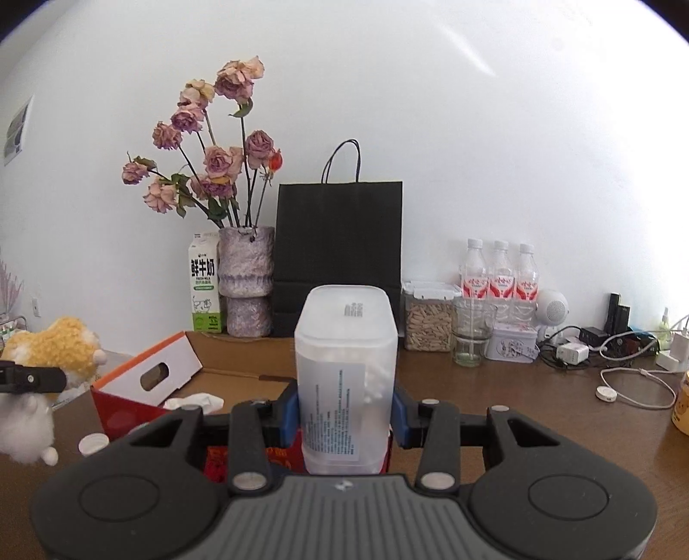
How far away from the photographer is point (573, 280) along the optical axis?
2.053ft

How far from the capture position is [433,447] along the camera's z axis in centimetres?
6.9

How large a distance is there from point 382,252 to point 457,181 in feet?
0.828

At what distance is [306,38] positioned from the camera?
59.7 cm

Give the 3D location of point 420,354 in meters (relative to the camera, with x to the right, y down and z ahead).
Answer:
(0.145, 0.084, 0.607)

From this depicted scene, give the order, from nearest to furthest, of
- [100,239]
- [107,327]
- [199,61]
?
[199,61] < [100,239] < [107,327]

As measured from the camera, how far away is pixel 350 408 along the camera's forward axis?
107 mm

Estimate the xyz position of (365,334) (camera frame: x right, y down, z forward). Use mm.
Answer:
(7, 8, 104)

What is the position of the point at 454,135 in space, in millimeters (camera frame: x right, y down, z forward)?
(242, -390, 608)

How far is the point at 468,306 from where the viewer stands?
57.3cm

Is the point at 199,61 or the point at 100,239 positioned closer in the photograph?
the point at 199,61

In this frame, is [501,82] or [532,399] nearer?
[532,399]

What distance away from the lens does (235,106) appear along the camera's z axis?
2.192 feet

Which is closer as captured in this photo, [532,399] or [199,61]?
[532,399]

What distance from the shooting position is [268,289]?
66.5 centimetres

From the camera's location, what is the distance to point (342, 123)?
2.108 feet

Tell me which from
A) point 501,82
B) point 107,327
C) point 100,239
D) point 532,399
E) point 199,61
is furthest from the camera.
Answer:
point 107,327

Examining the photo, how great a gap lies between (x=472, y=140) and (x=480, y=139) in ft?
0.064

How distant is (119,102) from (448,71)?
1.033 meters

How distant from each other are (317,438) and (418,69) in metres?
0.792

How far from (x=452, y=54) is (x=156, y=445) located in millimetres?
867

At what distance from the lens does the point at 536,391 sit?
43.5 centimetres

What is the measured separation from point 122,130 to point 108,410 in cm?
96.1
